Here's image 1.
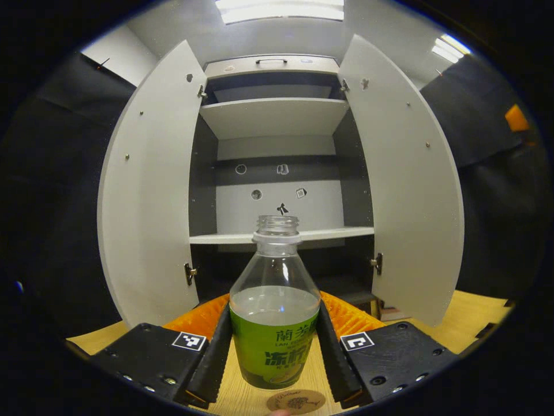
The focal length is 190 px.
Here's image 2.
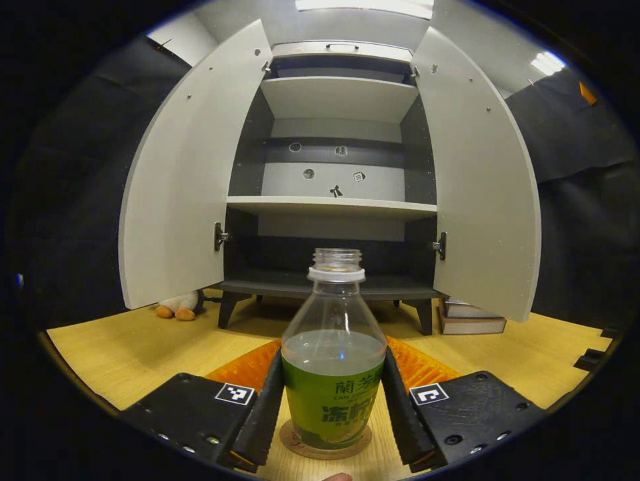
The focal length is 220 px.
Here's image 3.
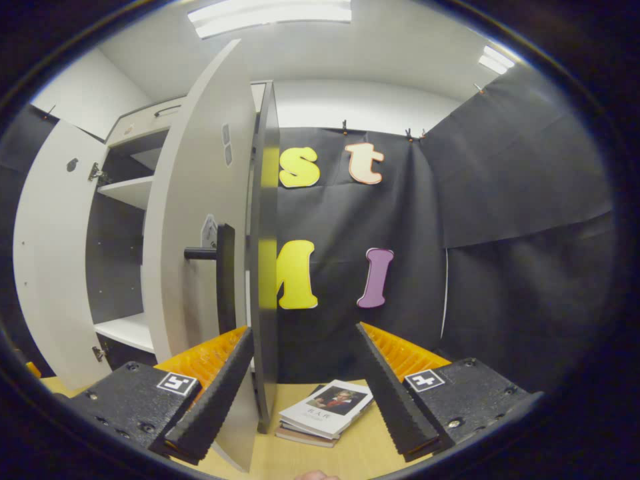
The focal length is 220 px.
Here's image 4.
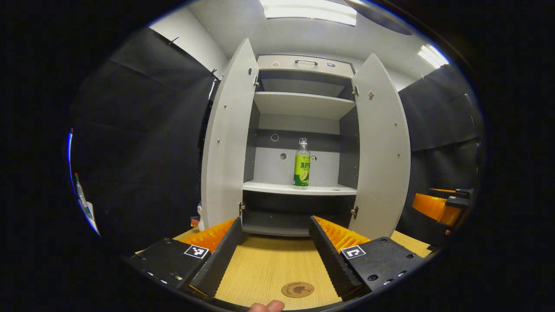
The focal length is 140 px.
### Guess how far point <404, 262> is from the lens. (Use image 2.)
About 62.6 cm.

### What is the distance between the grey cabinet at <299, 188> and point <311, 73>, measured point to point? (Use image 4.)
About 60.0 cm.

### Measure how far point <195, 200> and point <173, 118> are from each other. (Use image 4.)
About 73.0 cm.

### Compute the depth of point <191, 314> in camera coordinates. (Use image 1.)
About 9.7 cm.

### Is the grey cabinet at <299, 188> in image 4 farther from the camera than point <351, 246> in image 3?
No.

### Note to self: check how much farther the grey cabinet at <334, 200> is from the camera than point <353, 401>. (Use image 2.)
About 32.1 cm.

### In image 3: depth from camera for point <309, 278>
About 81.6 cm.

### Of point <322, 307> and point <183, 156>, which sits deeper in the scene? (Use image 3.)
Point <322, 307>.

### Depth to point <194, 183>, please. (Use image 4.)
About 92.6 cm.

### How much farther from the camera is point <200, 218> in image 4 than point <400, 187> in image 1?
23.0 cm.

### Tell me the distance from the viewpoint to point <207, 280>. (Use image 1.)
About 46.9 cm.

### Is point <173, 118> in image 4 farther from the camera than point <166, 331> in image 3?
Yes.

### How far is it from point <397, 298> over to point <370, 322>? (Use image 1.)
About 31.4 cm.

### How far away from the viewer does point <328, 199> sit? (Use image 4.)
About 70.5 cm.

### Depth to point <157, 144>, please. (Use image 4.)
About 60.9 cm.

